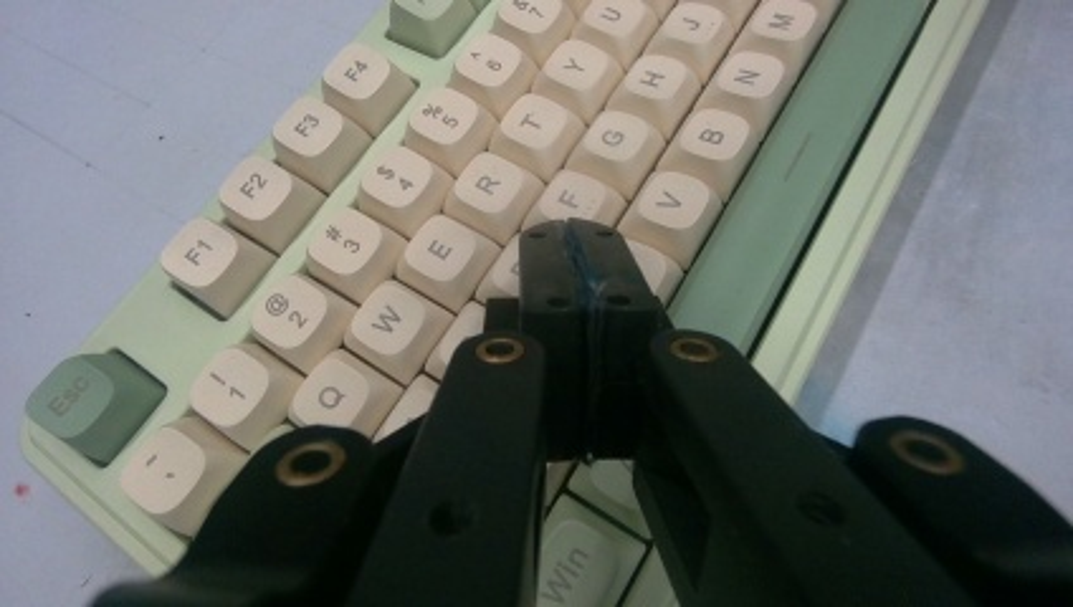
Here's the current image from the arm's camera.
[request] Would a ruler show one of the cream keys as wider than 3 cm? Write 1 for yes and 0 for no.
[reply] 0
